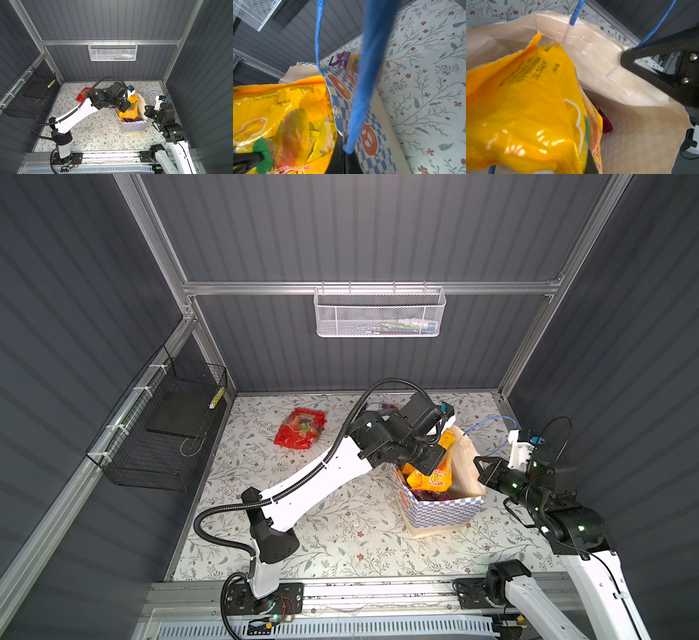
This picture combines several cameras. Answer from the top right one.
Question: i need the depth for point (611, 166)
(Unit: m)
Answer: 0.22 meters

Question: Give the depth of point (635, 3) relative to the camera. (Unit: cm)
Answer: 48 centimeters

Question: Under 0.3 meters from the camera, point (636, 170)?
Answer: yes

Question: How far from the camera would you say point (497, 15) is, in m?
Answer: 0.42 meters

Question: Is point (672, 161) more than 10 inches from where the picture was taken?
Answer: no

